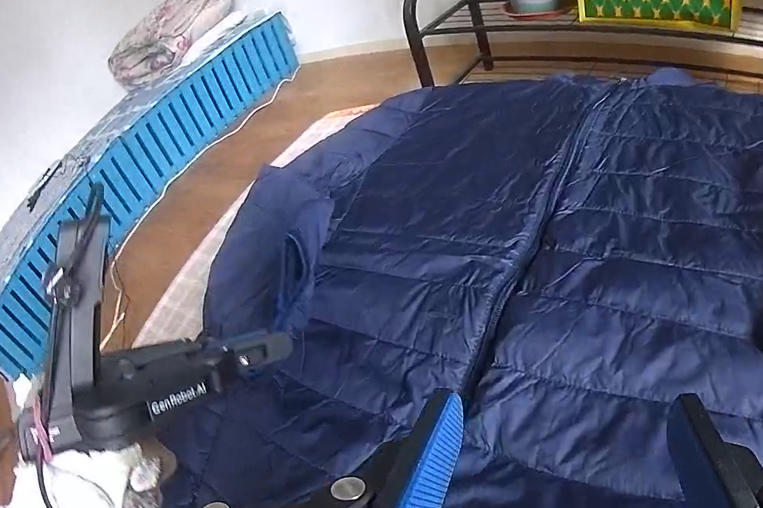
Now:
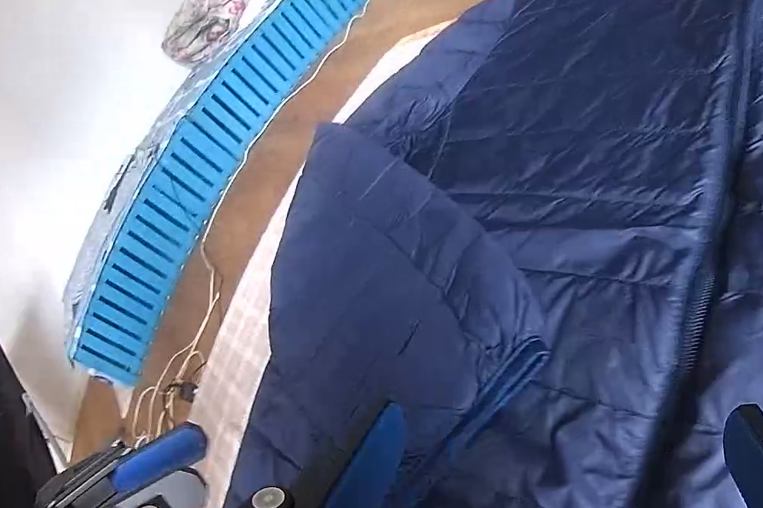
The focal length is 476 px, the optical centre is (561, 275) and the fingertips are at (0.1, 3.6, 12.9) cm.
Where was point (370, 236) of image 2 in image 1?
[296, 251]
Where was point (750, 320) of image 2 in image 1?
[529, 304]
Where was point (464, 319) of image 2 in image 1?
[353, 305]
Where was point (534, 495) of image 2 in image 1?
[389, 412]
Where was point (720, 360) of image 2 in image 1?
[508, 326]
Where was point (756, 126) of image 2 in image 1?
[564, 201]
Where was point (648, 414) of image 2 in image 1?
[465, 362]
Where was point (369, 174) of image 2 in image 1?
[301, 210]
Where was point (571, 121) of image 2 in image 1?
[446, 191]
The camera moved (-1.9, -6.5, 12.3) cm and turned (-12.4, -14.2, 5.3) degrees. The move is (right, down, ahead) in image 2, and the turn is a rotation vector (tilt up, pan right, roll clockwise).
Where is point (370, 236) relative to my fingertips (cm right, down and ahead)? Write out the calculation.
In image 1: (296, 251)
Lens distortion: too large to triangulate
Estimated depth ≈ 30.7 cm
Right of the camera ≈ -13.1 cm
Down from the camera ≈ -2.7 cm
From the fingertips = (right, down, depth) - fingertips = (-13.1, -2.7, 30.7) - (0.1, 3.6, 12.9) = (-13.2, -6.3, 17.8) cm
Would closing now pinch that exact spot? no
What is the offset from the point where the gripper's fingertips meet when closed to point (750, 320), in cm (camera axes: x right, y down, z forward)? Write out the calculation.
In image 1: (529, 304)
Lens distortion: small
With the camera's turn undone = (529, 304) rotated by (12.4, 14.2, -5.3) degrees = (647, 197)
Parallax in y = 197 - 320 = -123 px
Pixels from centre = 197 - 275 = -78 px
Depth = (focal length · move down - pixels from centre · move ahead) / parallax = (476 · (-6.5) - (-78) · 12.3) / (-123) = (-3094 - (-959.4)) / (-123) = -2134.6 / (-123) = 17.4 cm
Right of the camera ≈ 7.3 cm
Down from the camera ≈ 1.8 cm
From the fingertips = (right, down, depth) - fingertips = (7.3, 1.8, 17.4) - (0.1, 3.6, 12.9) = (7.2, -1.8, 4.5) cm
Would closing now pinch that exact spot? no
